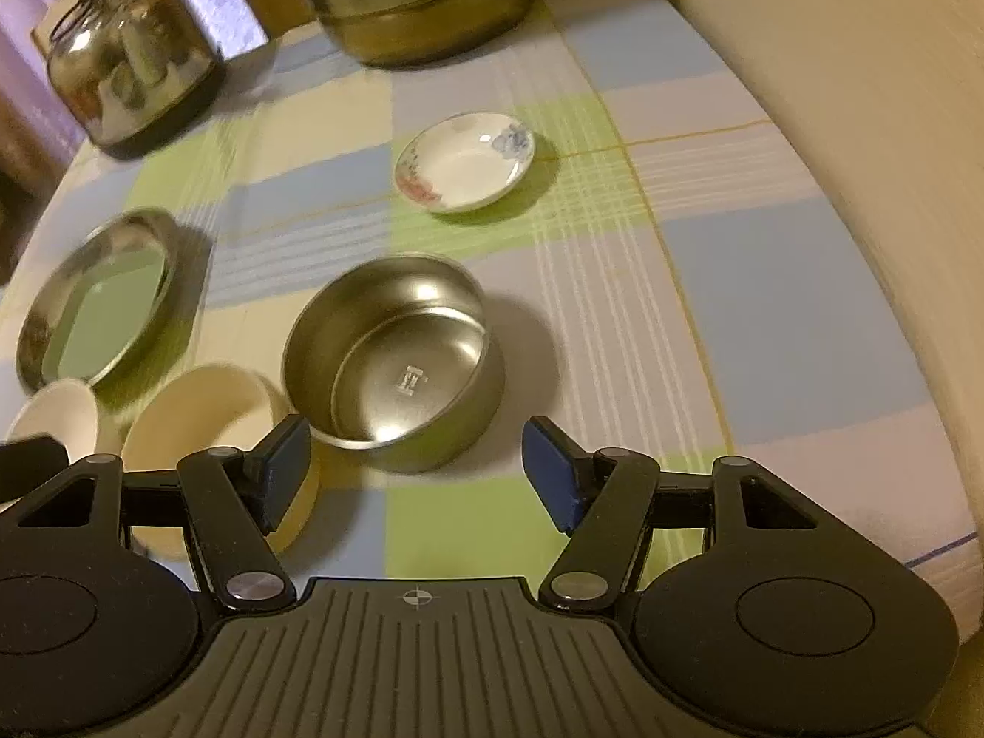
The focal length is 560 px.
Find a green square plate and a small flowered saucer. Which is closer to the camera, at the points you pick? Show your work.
Green square plate: pixel (112, 319), depth ≈ 45.2 cm
Small flowered saucer: pixel (466, 160), depth ≈ 40.5 cm
Comparison: 40.5 < 45.2
Closer to the camera: small flowered saucer
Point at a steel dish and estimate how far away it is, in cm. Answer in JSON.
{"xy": [49, 327], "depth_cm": 46.4}
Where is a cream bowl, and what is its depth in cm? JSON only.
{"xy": [211, 412], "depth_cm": 32.7}
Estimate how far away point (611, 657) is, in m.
0.045
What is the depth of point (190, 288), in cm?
44.3
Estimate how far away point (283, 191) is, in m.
0.475
